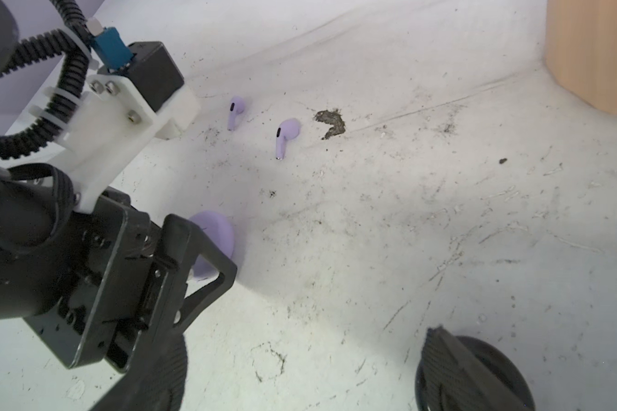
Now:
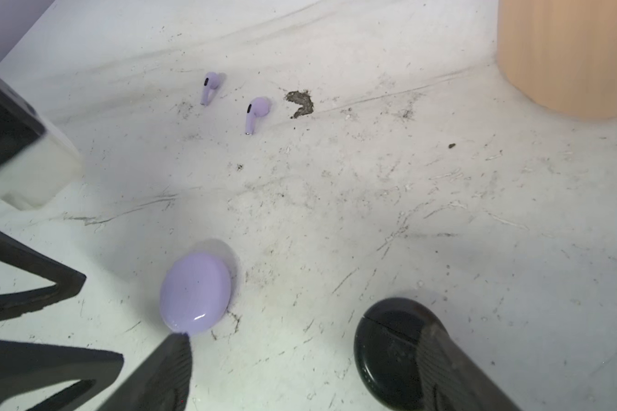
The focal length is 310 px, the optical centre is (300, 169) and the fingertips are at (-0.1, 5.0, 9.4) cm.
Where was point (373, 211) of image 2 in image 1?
[420, 236]
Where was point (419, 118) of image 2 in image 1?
[463, 132]
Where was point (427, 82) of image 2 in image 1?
[468, 93]
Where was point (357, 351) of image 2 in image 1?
[418, 397]
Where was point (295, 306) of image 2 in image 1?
[344, 345]
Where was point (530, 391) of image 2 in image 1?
out of view
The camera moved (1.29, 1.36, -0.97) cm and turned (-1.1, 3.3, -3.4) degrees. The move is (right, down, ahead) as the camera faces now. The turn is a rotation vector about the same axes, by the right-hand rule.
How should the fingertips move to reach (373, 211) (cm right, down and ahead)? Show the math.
Same point in image 1: (420, 236)
Lens distortion: small
Corrected for the turn = (420, 236) rotated by (1.1, -3.3, 3.4) degrees = (396, 235)
Shift in y = 235 − 211 = 24 px
Pixels from centre = 235 − 169 = 66 px
Depth = (focal length × move down − pixels from centre × move ahead) ÷ shift = (310 × 1.36 − 66 × (-0.97)) ÷ 24 = (421.6 − (-64.02)) ÷ 24 = 485.62 ÷ 24 = 20.2 cm
Right of the camera = (x − centre x) × depth ÷ focal length = (373 − 300) × 20.2 ÷ 310 = 4.8 cm
Down from the camera = (y − centre y) × depth ÷ focal length = (211 − 169) × 20.2 ÷ 310 = 2.7 cm
From the fingertips = (right, down, depth) − fingertips = (4.8, 2.7, 20.2) − (-0.1, 5.0, 9.4) = (4.9, -2.3, 10.8) cm
Would the fingertips close on that exact spot? no
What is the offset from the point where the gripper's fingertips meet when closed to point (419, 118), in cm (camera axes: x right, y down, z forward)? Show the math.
Same point in image 1: (463, 132)
Lens distortion: small
Corrected for the turn = (463, 132) rotated by (1.1, -3.3, 3.4) degrees = (443, 136)
Shift in x = 443 − 419 = 24 px
Pixels from centre = 443 − 300 = 143 px
Depth = (focal length × move right − pixels from centre × move ahead) ÷ shift = (310 × 1.29 − 143 × (-0.97)) ÷ 24 = (399.9 − (-138.71)) ÷ 24 = 538.61 ÷ 24 = 22.4 cm
Right of the camera ≈ 8.7 cm
Down from the camera ≈ -3.4 cm
From the fingertips = (right, down, depth) − fingertips = (8.7, -3.4, 22.4) − (-0.1, 5.0, 9.4) = (8.8, -8.4, 13.0) cm
Would the fingertips close on that exact spot? no
